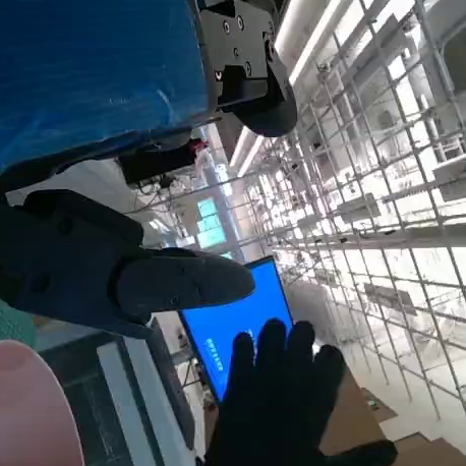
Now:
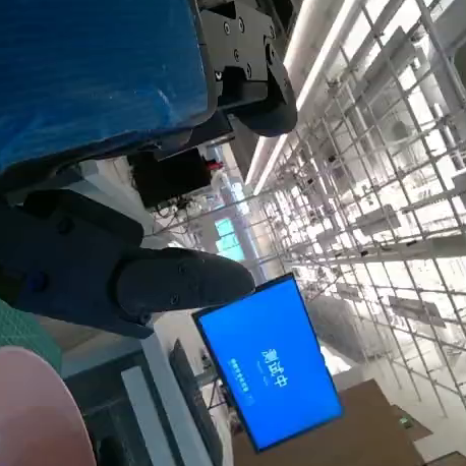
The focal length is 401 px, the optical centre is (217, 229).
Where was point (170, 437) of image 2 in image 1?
[143, 413]
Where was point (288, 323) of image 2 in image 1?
[266, 305]
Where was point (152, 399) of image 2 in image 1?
[126, 376]
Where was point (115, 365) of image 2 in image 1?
[91, 341]
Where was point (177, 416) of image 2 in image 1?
[151, 393]
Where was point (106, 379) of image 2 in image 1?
[81, 354]
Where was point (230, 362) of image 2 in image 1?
[206, 342]
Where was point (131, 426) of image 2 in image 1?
[105, 402]
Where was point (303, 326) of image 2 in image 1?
[280, 309]
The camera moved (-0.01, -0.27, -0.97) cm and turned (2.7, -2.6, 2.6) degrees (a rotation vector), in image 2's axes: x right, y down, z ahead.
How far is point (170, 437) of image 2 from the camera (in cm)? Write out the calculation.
In image 1: (143, 413)
Lens distortion: small
With the camera's turn undone = (143, 413) rotated by (-2.7, 2.6, -2.6) degrees = (169, 438)
Disparity in x = 169 - 170 = -1 px, too small to triangulate
Depth ~ 109.6 cm
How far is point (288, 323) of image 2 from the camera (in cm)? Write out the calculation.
In image 1: (266, 305)
Lens distortion: small
With the camera's turn undone = (266, 305) rotated by (-2.7, 2.6, -2.6) degrees = (289, 323)
Disparity in x = 289 - 288 = 1 px, too small to triangulate
Depth ~ 135.0 cm
